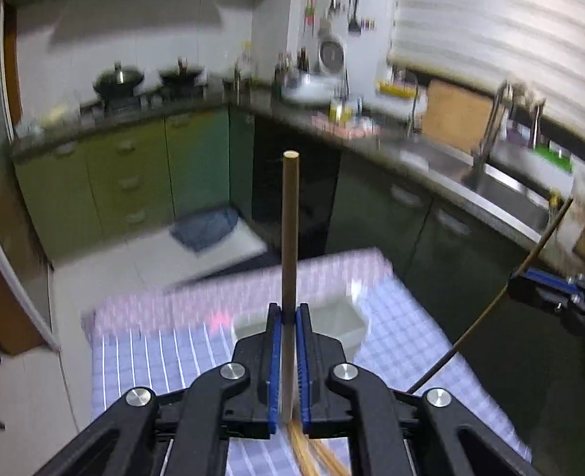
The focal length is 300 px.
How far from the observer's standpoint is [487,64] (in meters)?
1.00

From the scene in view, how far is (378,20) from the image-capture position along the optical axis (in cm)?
129.5

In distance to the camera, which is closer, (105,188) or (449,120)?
(449,120)

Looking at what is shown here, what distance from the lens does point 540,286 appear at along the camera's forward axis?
136mm

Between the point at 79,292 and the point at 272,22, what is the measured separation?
2.18 metres

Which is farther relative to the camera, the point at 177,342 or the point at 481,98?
the point at 481,98

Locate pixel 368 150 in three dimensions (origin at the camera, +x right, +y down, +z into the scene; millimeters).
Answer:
(272, -312, 1016)

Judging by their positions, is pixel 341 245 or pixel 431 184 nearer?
pixel 431 184

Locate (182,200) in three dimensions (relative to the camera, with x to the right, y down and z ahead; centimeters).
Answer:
(-70.3, -24.1, 182.8)

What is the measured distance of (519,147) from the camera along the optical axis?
99.6 centimetres

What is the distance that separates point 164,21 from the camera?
1505 mm

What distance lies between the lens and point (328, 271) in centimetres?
61.9

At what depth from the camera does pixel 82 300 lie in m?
1.32

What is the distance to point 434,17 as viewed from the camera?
1095mm

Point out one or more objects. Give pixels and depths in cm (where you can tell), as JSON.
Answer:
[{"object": "light wooden chopstick", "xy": [291, 221]}, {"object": "white utensil holder", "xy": [345, 322], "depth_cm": 35.4}]

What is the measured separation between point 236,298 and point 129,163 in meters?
1.31

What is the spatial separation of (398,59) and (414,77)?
141 millimetres

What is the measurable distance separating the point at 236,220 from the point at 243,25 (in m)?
1.54
